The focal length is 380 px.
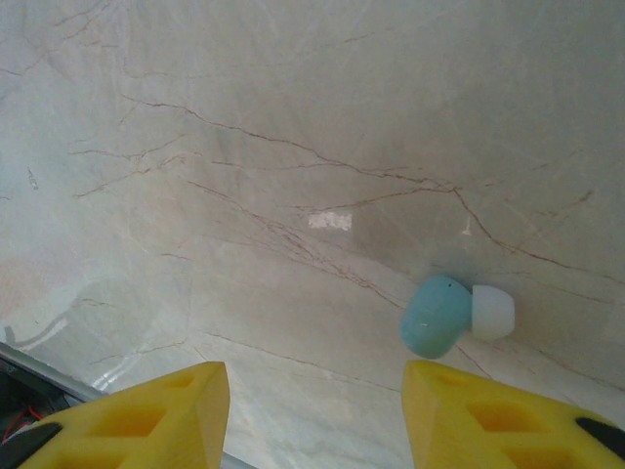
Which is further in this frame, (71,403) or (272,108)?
(71,403)

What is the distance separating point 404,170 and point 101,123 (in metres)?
0.109

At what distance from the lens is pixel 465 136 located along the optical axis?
7.7 cm

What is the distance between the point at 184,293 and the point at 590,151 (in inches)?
5.58

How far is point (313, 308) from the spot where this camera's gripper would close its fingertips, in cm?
3.2

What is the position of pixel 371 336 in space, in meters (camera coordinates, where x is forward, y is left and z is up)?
(0.116, -0.019, -0.030)

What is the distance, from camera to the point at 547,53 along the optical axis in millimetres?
64

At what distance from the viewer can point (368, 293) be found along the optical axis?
0.108 m

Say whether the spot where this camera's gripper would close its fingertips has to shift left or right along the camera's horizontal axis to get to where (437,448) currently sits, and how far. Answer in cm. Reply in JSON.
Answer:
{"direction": "right", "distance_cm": 2.2}

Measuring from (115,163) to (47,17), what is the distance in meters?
0.049

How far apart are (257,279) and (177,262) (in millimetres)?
40

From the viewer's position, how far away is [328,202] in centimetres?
10.1

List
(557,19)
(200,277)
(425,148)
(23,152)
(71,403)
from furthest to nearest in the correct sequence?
(71,403), (23,152), (200,277), (425,148), (557,19)

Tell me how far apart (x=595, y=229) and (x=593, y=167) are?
0.012m

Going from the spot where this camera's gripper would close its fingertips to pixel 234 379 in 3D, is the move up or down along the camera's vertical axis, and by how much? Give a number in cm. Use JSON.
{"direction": "down", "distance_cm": 2.9}

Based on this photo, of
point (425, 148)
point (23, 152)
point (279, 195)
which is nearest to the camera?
point (425, 148)

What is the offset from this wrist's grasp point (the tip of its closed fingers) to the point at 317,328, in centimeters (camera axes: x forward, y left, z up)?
(3.4, -0.2, 0.4)

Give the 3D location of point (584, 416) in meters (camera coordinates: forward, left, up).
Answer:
(0.064, -0.046, -0.030)

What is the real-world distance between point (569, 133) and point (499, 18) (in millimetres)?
24

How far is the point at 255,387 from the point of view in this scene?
165mm

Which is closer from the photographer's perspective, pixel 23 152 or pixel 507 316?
pixel 507 316

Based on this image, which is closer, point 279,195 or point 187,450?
point 187,450

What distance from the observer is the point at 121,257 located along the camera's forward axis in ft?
0.561

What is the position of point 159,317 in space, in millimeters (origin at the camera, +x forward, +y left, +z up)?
(180, 70, -38)

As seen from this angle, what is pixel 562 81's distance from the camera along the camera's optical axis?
65 millimetres

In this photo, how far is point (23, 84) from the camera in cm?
14.7

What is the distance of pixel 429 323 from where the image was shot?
91 millimetres
